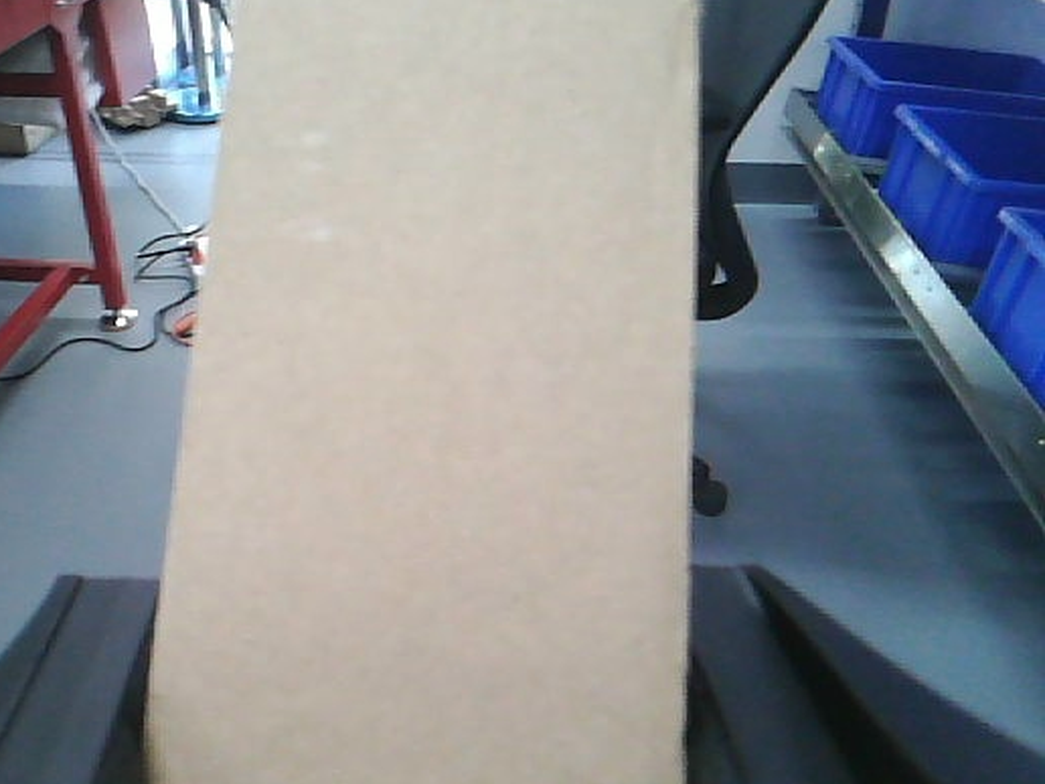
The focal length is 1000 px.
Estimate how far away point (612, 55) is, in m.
0.091
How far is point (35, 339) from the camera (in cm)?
217.9
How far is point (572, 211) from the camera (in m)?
0.087
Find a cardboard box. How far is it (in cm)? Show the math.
Position in the image: (438, 420)
Endpoints: (188, 391), (692, 402)
Span in pixels = √((692 − 188)² + (402 − 391)²) = 504 px
Physical span ≈ 4.3 cm
Distance = focal length × physical span ÷ span in pixels = 1000 × 4.3 ÷ 504 = 8.5 cm
